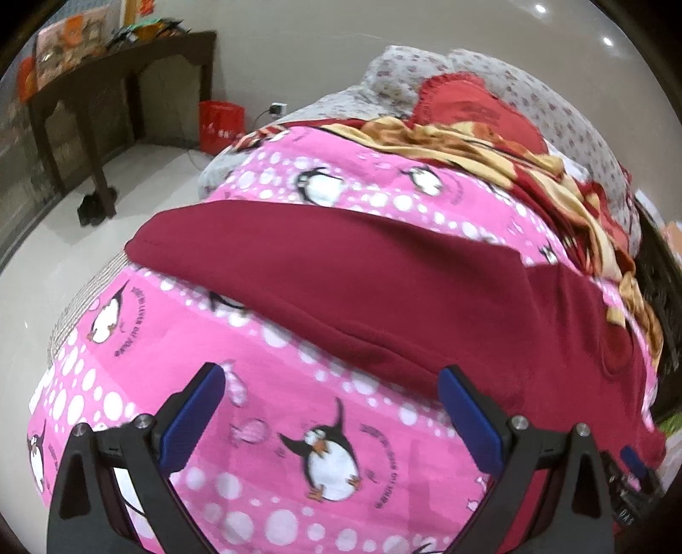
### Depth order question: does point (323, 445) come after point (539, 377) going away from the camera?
no

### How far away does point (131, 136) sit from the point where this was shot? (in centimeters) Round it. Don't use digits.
one hundred thirty-five centimetres

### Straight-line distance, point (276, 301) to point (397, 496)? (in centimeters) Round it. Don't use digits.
fourteen centimetres

